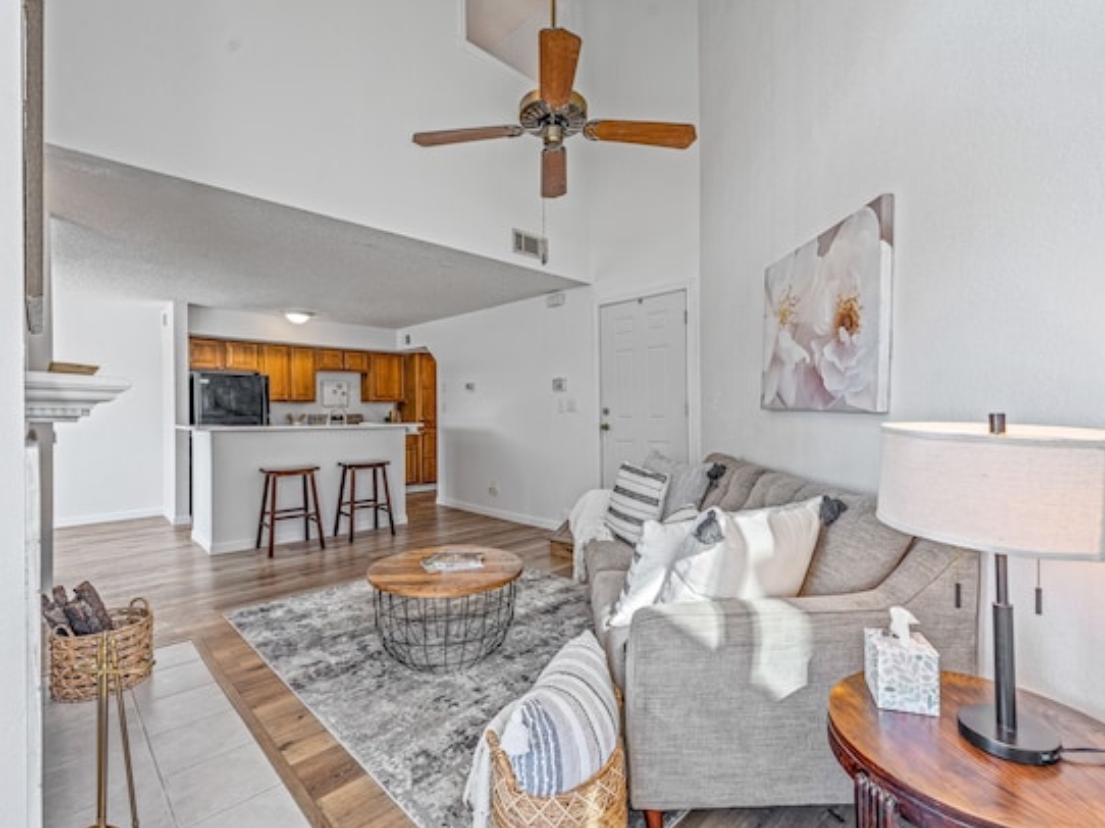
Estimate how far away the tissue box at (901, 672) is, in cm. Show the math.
Endpoints: (913, 633), (913, 715)
Actual size ~ 16.6 cm
Apparent size = 715 - 633 = 82 px
Focal length ~ 540 px
Depth = focal length * actual size / apparent size = 540 * 16.6 / 82 = 109.3 cm
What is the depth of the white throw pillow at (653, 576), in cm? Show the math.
Endpoints: (680, 511), (620, 627)
Actual size ~ 41.4 cm
Apparent size = sqrt((680 - 620)**2 + (627 - 511)**2) = 131 px
Depth = focal length * actual size / apparent size = 540 * 41.4 / 131 = 170.7 cm
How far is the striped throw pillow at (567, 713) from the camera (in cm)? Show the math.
Endpoints: (609, 670), (518, 783)
Actual size ~ 34.4 cm
Apparent size = sqrt((609 - 518)**2 + (783 - 670)**2) = 145 px
Depth = focal length * actual size / apparent size = 540 * 34.4 / 145 = 128.1 cm
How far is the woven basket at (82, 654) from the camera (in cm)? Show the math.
Endpoints: (46, 650), (154, 650)
Actual size ~ 24.7 cm
Apparent size = 154 - 46 = 108 px
Depth = focal length * actual size / apparent size = 540 * 24.7 / 108 = 123.5 cm
